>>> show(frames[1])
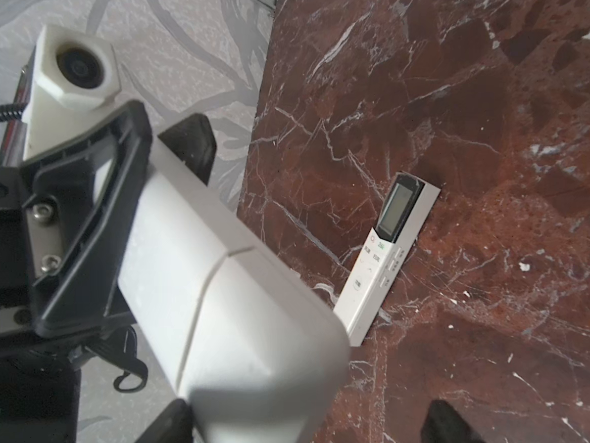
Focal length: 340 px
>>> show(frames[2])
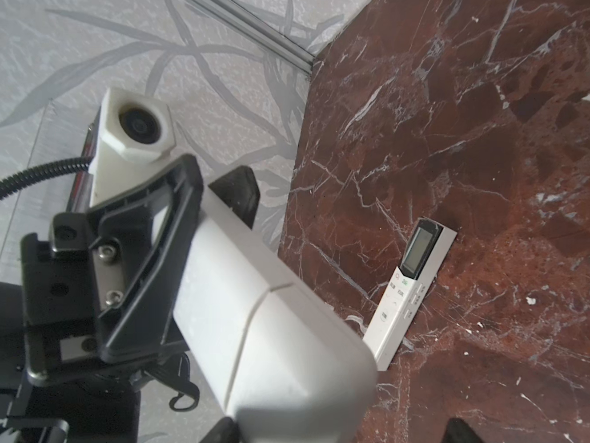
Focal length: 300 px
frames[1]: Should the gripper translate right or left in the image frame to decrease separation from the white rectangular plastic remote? right
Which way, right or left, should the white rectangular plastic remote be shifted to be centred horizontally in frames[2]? left
